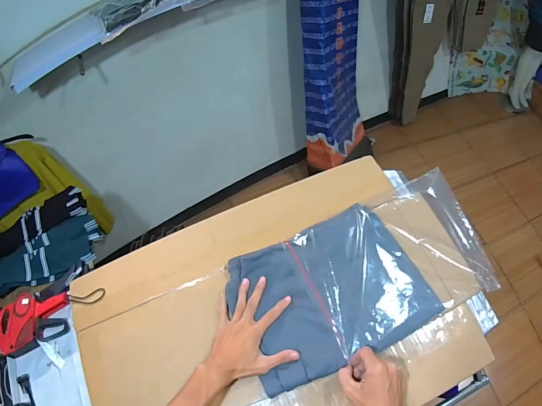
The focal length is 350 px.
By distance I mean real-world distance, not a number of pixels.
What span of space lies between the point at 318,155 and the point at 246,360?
1.39m

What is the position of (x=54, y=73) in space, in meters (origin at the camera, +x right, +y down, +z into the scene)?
(-0.899, -0.576, 1.172)

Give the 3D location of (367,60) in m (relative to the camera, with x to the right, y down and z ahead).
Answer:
(0.525, -0.831, 1.807)

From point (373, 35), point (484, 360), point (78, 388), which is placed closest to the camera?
point (484, 360)

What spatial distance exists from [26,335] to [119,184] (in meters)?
1.16

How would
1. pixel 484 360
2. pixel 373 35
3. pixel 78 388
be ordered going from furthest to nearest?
1. pixel 373 35
2. pixel 78 388
3. pixel 484 360

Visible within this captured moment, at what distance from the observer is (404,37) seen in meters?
1.60

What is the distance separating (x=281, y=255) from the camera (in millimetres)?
616

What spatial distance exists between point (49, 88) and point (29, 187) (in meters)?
0.44

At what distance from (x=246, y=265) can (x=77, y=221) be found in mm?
611

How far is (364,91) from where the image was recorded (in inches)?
73.84

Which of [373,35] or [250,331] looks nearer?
[250,331]

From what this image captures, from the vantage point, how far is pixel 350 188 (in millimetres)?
700

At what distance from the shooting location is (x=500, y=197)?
5.667ft

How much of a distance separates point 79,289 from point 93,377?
0.20 metres

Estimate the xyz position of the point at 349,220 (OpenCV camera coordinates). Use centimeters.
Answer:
(14.2, 3.1, 62.4)

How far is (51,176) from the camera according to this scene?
4.071ft

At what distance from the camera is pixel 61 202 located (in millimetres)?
954

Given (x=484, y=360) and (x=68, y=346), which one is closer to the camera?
(x=484, y=360)

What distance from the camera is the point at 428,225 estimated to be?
645 mm

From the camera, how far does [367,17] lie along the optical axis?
1.67 meters

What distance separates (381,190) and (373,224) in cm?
10.8
